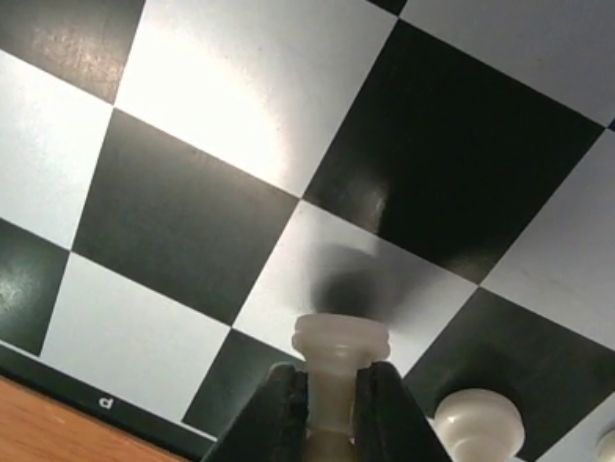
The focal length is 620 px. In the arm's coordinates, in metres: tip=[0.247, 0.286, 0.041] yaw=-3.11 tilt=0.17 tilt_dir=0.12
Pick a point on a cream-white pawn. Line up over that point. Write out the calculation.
Cream-white pawn: at (477, 423)
Spot straight below the gripper: (338, 385)
Error right in the image ≈ 0.023 m
Error up in the image ≈ -0.013 m
Image right, in the arm's axes = (cos(yaw), sin(yaw)) = (cos(-3.11), sin(-3.11)) = (-1.000, -0.032)
Image up, in the arm's axes = (-sin(yaw), cos(yaw)) = (0.032, -1.000)
Move = error right * image right + error up * image up = 0.023 * (-1.000, -0.032) + (-0.013) * (0.032, -1.000) = (-0.023, 0.012) m
Goal = tip + move = (0.247, 0.286) + (-0.023, 0.012) = (0.224, 0.298) m
Length of the move = sqrt((-0.023)^2 + 0.012^2) = 0.026 m
Lined up before moving (within 0.02 m)? 0.026 >= 0.02, so no
